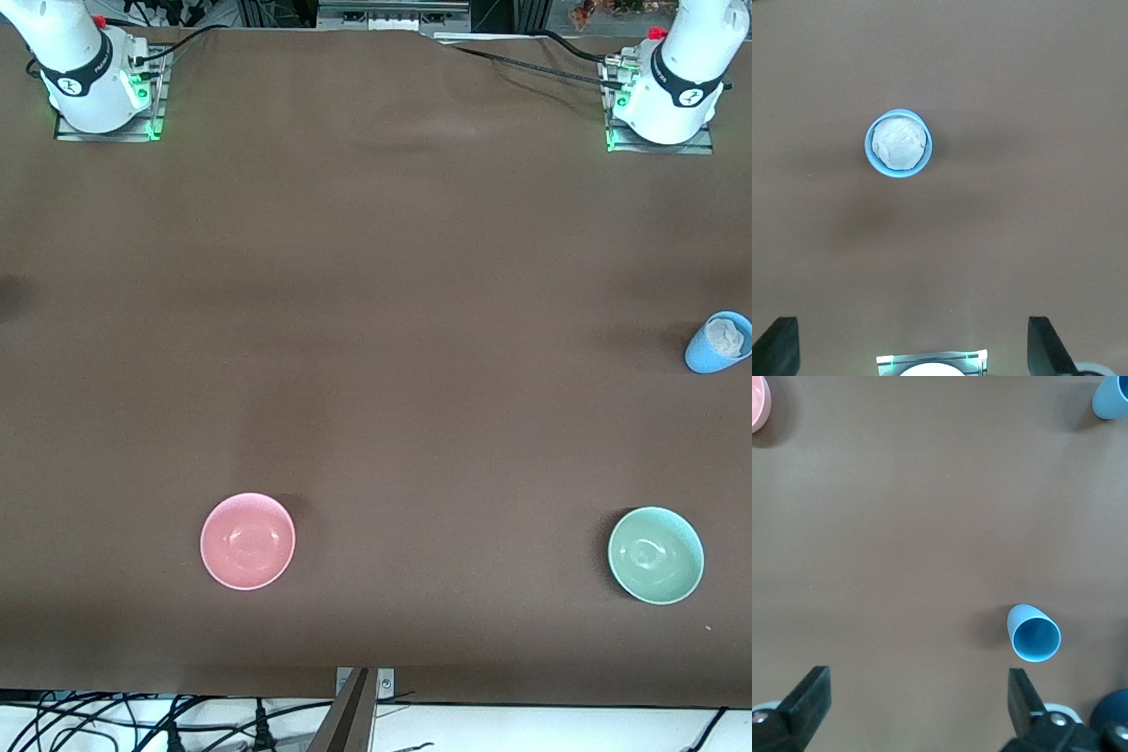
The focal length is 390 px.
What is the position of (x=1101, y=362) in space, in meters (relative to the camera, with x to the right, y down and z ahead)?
(0.298, 0.322, 0.723)

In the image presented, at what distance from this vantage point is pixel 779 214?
587 millimetres

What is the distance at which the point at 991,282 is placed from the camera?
2.130ft

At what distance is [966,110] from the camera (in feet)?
1.805

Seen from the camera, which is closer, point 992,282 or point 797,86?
point 797,86

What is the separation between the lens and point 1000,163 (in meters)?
0.580

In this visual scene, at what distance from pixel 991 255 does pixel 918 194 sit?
6.21 inches

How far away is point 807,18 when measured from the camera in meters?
0.497

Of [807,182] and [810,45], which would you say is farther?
[807,182]

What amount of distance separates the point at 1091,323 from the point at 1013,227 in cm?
24.3

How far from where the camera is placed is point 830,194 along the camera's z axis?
581mm

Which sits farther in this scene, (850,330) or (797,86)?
(850,330)

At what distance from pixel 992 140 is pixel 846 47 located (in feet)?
0.783

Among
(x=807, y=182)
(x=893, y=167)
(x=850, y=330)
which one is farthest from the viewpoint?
(x=850, y=330)

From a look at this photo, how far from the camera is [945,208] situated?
59.9 cm

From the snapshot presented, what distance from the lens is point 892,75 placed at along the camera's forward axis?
0.528 m

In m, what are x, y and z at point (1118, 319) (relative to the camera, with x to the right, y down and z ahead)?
(0.316, 0.232, 0.691)

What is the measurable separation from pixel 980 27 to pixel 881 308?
46.5cm

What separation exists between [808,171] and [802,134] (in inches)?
2.18

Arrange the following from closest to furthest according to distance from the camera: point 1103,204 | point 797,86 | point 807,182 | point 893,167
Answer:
1. point 893,167
2. point 797,86
3. point 807,182
4. point 1103,204

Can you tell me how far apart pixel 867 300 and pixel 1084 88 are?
47.3 centimetres

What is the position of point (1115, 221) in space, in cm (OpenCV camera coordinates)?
(28.1, 5.4, 62.5)

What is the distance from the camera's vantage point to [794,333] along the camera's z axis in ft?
0.485
